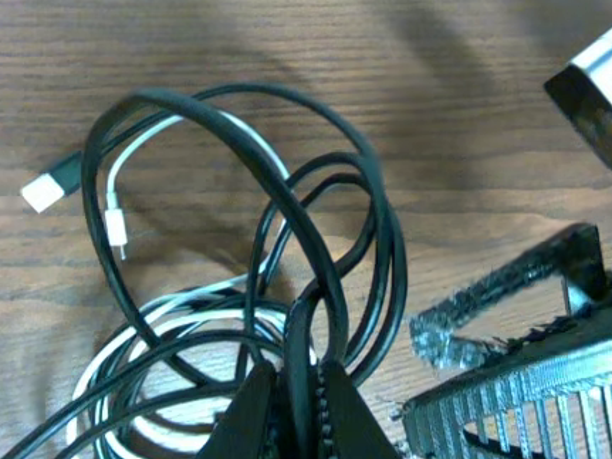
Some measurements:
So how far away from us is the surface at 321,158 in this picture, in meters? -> 0.252 meters
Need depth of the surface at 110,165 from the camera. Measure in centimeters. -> 22.3 centimeters
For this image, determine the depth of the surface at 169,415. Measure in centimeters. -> 22.0 centimeters
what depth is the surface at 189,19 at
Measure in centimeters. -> 24.2 centimeters
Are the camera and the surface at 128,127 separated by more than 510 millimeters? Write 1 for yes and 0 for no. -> 0
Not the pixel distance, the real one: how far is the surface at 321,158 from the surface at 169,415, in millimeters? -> 151 millimeters
